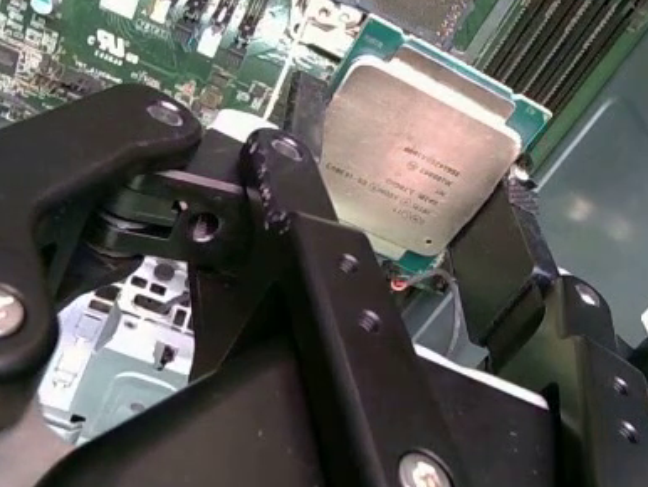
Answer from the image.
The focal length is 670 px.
more distant: pixel (621, 2) or pixel (297, 242): pixel (621, 2)
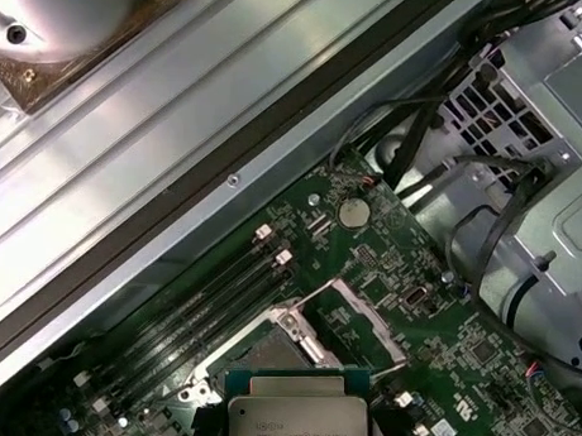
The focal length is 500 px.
more distant: pixel (573, 259) or pixel (551, 381): pixel (551, 381)
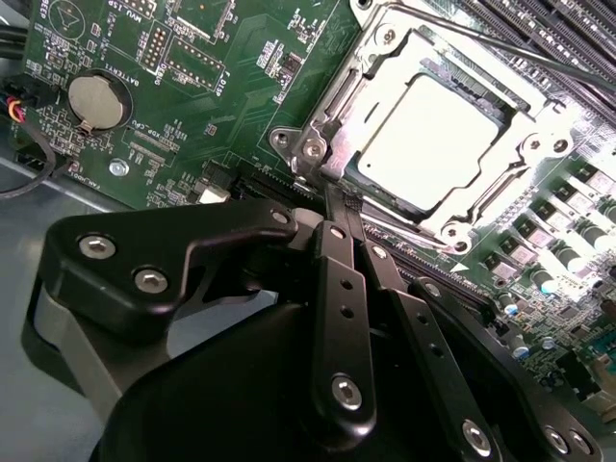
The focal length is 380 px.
more distant: the round coin battery located at (94, 101) or the thin metal locking lever located at (397, 224): the thin metal locking lever
